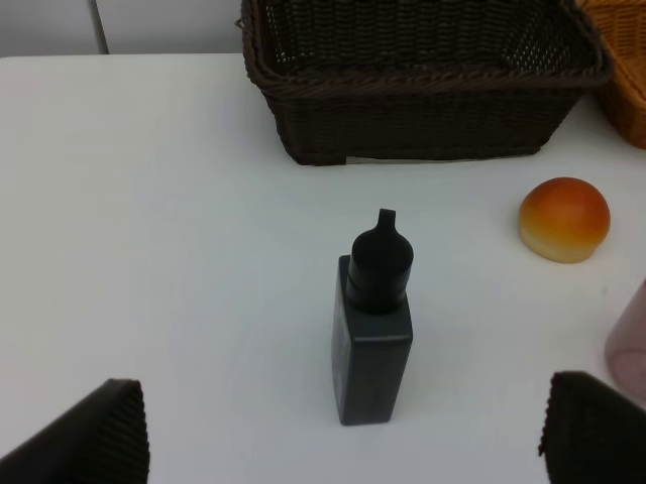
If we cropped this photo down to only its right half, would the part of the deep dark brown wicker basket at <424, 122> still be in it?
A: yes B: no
A
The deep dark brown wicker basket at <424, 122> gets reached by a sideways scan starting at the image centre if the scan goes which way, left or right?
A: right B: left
A
